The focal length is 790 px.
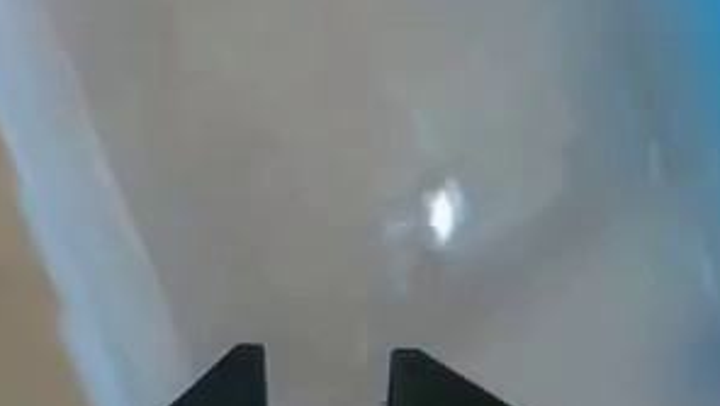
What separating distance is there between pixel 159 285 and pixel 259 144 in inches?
1.49

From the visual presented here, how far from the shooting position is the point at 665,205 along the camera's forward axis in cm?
20.3

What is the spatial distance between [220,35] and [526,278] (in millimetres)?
91

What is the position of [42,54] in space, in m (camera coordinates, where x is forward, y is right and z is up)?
(0.161, -0.067, 0.031)

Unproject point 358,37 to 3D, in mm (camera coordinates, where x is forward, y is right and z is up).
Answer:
(181, -1, 37)

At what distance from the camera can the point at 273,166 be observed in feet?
0.572

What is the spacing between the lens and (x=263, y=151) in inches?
6.84

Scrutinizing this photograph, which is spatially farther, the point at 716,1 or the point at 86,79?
the point at 716,1

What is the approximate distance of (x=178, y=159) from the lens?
0.554 ft

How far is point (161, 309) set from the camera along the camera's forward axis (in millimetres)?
167

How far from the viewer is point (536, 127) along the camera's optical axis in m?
0.193

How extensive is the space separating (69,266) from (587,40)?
0.430 ft

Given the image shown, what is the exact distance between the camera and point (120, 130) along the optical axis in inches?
6.51

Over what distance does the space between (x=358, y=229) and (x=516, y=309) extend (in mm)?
43

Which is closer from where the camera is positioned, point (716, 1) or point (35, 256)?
point (35, 256)

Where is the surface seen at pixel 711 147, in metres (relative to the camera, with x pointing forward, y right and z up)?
(0.207, 0.086, 0.013)

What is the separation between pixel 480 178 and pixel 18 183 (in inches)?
4.08

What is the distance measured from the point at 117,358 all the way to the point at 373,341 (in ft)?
0.189

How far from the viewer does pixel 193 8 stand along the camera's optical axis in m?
0.171

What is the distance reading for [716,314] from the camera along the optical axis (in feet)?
0.679
